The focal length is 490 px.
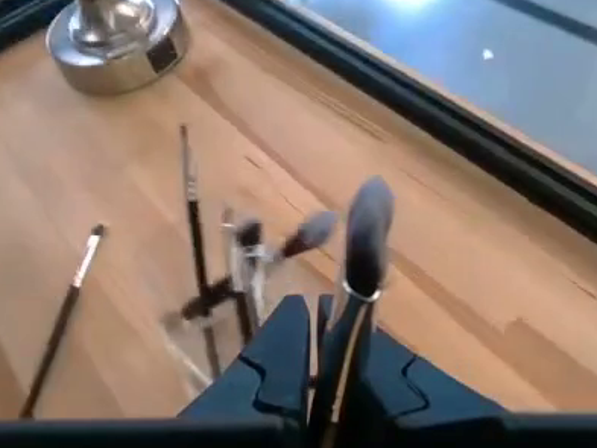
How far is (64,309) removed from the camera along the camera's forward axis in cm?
31.2

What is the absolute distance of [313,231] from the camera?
0.193 meters

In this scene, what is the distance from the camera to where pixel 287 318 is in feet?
0.298

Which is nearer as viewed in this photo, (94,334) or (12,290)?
(94,334)

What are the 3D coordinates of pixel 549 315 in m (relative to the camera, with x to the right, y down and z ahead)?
(0.137, 0.050, 0.277)

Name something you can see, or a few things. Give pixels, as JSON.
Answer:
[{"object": "brush", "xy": [360, 269]}]

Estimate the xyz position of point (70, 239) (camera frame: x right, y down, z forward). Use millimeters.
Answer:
(-165, 11, 347)

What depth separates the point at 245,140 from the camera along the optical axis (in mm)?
381

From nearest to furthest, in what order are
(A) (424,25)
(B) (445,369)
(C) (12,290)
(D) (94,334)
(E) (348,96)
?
(B) (445,369)
(D) (94,334)
(C) (12,290)
(E) (348,96)
(A) (424,25)

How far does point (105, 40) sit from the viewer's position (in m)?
0.419

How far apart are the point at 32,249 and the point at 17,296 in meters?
0.038

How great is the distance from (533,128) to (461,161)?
1.283m

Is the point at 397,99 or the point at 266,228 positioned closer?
the point at 266,228

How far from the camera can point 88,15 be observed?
1.370 ft

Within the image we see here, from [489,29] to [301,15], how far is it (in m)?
1.544

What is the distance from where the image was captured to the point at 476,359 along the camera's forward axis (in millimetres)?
269

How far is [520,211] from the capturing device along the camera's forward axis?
31.6cm

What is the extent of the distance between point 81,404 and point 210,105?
0.815 ft
